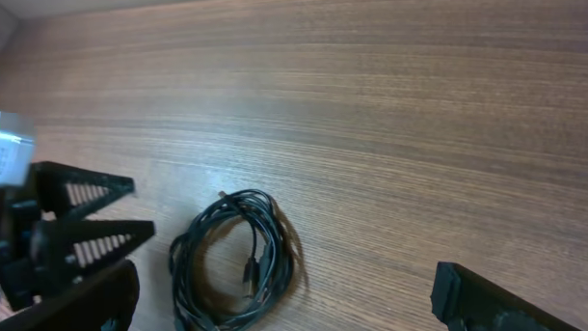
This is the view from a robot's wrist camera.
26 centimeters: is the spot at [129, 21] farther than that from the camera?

Yes

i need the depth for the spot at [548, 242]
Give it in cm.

Approximately 23.4 centimeters.

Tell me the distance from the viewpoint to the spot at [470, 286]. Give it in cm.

Estimated at 8.0 centimeters.

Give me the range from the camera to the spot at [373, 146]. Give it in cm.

Estimated at 31.0 centimeters.

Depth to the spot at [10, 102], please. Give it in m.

About 0.608 meters from the camera.

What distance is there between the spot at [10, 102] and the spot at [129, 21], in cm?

Around 30.0 centimeters.

